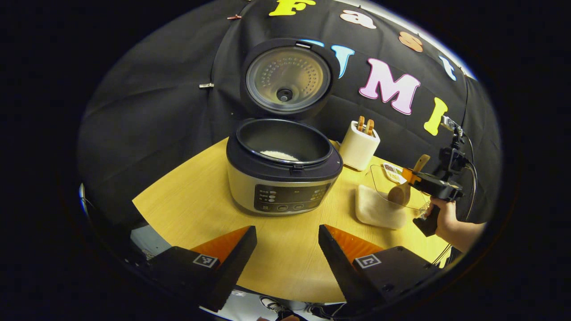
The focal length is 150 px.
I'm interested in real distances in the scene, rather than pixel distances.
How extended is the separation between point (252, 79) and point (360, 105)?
57.5 cm

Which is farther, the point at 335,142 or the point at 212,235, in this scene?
the point at 335,142

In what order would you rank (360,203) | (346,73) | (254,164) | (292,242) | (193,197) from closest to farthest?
(254,164)
(292,242)
(193,197)
(360,203)
(346,73)

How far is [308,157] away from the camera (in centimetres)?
38.0

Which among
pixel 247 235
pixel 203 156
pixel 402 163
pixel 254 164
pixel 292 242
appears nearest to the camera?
pixel 247 235

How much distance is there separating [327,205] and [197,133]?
0.874 metres

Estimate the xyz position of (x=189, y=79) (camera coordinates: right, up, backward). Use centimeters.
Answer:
(-55.3, 54.2, -52.4)

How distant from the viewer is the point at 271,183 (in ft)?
0.658

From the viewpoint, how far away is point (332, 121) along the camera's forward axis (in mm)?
699

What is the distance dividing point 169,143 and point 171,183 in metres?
0.515

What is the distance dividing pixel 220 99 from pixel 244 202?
2.669ft

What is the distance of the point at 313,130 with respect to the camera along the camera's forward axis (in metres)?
0.347

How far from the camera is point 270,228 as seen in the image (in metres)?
0.265

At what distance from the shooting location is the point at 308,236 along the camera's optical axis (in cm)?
26.3

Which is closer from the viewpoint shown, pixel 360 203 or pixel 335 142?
pixel 360 203

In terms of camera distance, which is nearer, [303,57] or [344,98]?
[303,57]

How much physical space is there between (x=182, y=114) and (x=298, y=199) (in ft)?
2.697

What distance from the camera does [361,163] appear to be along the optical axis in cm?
48.9

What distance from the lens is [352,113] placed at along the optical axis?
2.101 feet

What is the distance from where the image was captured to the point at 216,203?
284 mm

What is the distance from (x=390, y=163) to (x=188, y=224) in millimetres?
899

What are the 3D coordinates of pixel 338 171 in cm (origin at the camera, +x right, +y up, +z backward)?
(9.1, -1.6, -23.7)

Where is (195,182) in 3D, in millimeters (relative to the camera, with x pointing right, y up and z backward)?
(-242, -58, -317)
